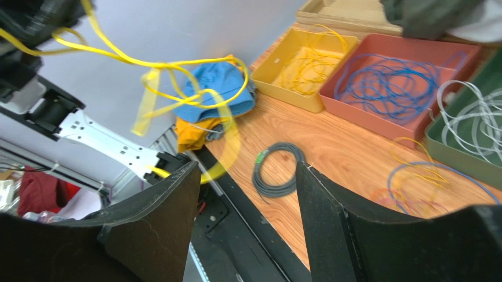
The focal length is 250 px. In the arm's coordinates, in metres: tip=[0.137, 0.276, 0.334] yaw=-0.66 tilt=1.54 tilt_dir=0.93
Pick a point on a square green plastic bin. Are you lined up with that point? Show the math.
Square green plastic bin: pixel (448, 154)
Going straight down, the gripper lands at: (350, 268)
Error right in the image ≈ 0.175 m
Error up in the image ≈ 0.127 m
Image right, in the arm's axes = (cos(yaw), sin(yaw)) = (cos(-0.66), sin(-0.66)) = (0.790, -0.613)
Image up, in the arm's axes = (-sin(yaw), cos(yaw)) = (0.613, 0.790)
Move = error right * image right + error up * image up = 0.175 * (0.790, -0.613) + 0.127 * (0.613, 0.790) = (0.216, -0.007) m
Target = tip + move = (0.137, 0.276) + (0.216, -0.007) = (0.353, 0.269) m
Length of the move = sqrt(0.216^2 + (-0.007)^2) = 0.216 m
Lined up (within 0.02 m)? 0.216 >= 0.02, so no
